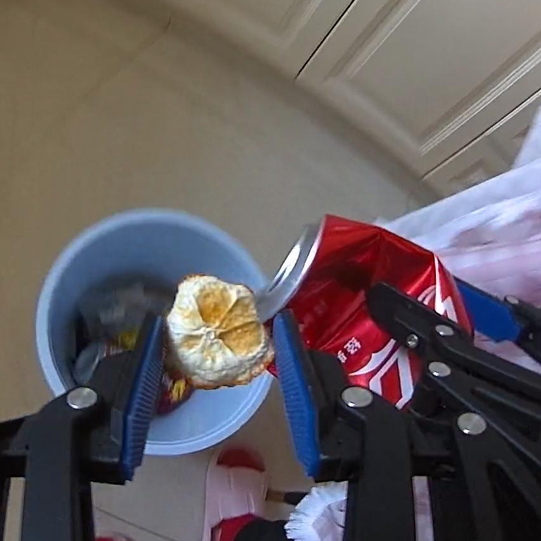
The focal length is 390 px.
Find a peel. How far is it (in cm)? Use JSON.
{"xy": [217, 335], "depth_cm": 11.7}
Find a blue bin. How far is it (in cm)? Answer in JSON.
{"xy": [62, 309], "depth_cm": 36.5}
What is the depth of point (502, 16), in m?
0.50
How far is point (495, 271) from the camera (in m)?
0.20
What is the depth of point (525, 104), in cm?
59.3
